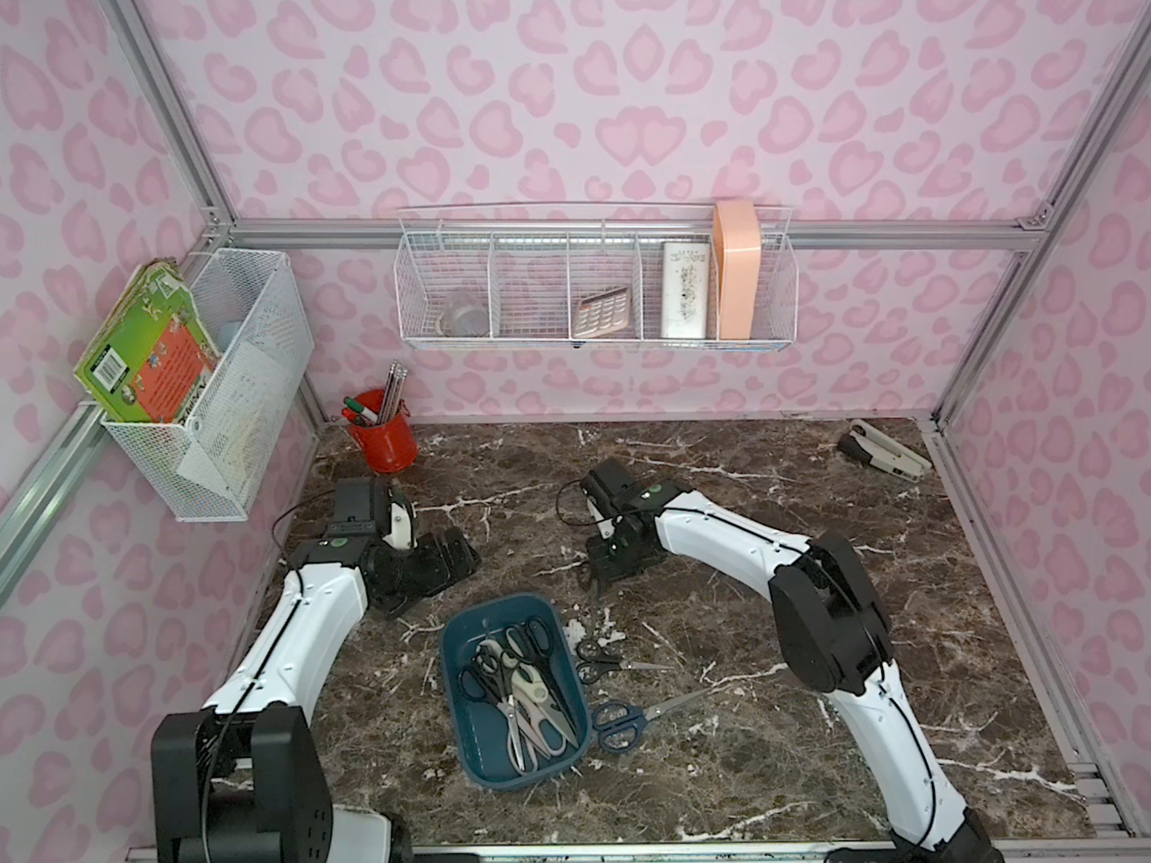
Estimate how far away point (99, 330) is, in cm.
66.4
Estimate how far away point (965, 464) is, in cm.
122.2
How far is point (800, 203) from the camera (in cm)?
96.1
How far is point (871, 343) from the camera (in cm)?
115.6
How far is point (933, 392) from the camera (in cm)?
124.4
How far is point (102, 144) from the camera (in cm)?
74.4
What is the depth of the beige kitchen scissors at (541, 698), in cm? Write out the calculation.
Edge pixels: (503, 651), (579, 744)
Actual size ≈ 15.8 cm
Size in pixels = √((579 - 503)² + (744 - 651)²) = 120 px
Focal length ≈ 660 px
Depth = focal length × actual size / size in pixels = 660 × 15.8 / 120 = 86.9 cm
